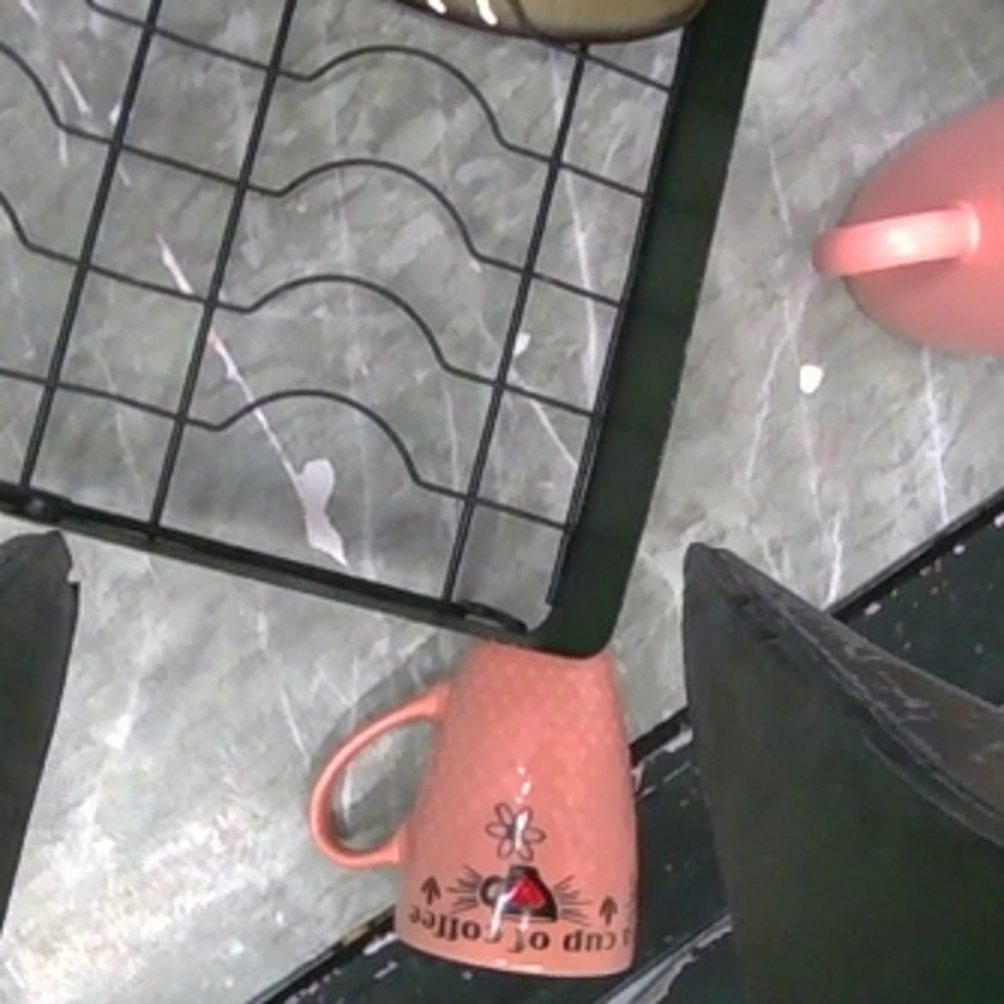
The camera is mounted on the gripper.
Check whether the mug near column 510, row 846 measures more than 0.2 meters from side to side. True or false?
False.
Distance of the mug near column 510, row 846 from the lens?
From the lens, the mug near column 510, row 846 is about 353 millimeters away.
